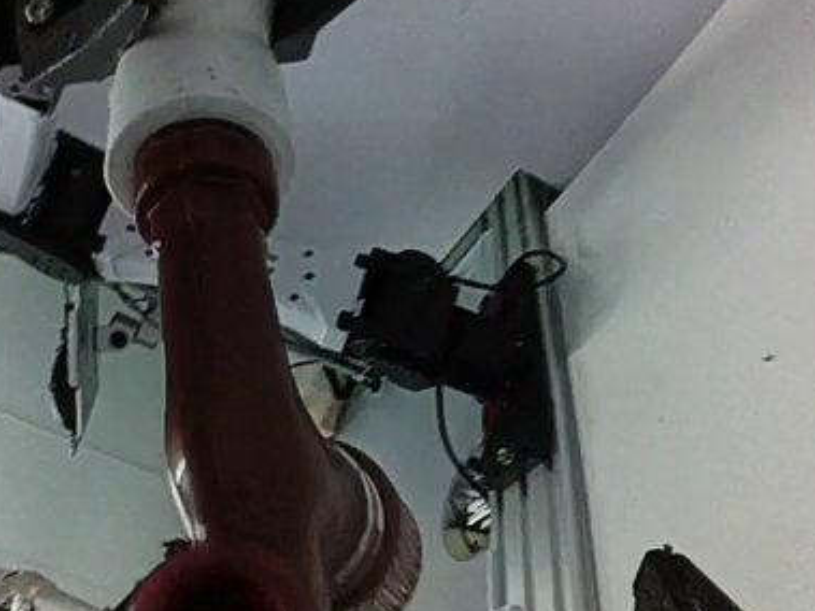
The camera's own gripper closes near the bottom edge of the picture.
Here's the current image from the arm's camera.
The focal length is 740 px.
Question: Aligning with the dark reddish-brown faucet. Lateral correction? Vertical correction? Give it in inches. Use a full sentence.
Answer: For the TCP to aim directly at the dark reddish-brown faucet, the required in-plane correction is 0.6in left and 0.7in up.

